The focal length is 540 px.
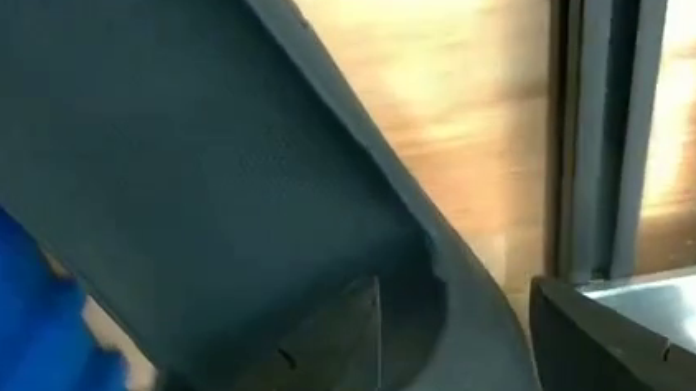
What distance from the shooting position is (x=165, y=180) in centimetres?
14.5

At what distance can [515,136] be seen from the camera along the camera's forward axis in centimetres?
15.1

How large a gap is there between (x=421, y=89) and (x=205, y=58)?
0.181 ft

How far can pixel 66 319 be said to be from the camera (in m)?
0.174

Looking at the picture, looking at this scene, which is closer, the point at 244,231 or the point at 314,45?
the point at 314,45

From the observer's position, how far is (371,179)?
0.471 feet

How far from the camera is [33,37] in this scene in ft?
0.420

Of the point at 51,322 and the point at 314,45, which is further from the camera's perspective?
the point at 51,322

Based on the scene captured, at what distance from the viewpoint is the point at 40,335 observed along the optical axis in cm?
16.1

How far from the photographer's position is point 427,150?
15.5 centimetres

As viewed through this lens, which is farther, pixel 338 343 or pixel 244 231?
pixel 244 231

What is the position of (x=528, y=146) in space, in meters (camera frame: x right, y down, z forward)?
(0.053, -0.015, 0.152)

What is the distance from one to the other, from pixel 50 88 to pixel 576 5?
124mm

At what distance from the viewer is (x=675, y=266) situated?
17.2 cm

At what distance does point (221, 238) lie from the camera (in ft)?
0.500

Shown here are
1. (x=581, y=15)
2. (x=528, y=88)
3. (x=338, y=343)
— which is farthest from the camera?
(x=528, y=88)

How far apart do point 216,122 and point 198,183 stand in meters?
0.018

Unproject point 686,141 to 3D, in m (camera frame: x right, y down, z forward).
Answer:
(0.101, -0.016, 0.149)

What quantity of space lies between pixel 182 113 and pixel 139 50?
0.017 meters

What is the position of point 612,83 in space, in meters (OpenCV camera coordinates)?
(0.066, -0.028, 0.127)

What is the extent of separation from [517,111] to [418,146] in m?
0.030

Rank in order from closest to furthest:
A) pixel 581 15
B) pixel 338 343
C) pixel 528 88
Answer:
pixel 338 343 → pixel 581 15 → pixel 528 88

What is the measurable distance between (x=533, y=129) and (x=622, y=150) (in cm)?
2.6
